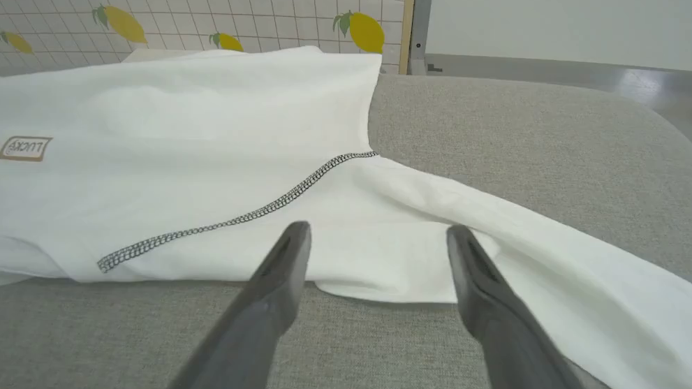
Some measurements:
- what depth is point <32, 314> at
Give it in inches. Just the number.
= 7.2
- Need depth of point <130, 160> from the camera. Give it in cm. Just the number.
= 24.8
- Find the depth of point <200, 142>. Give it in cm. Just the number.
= 26.3
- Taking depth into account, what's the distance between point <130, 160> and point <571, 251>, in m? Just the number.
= 0.295
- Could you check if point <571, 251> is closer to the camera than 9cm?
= No
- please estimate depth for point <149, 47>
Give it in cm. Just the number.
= 88.7
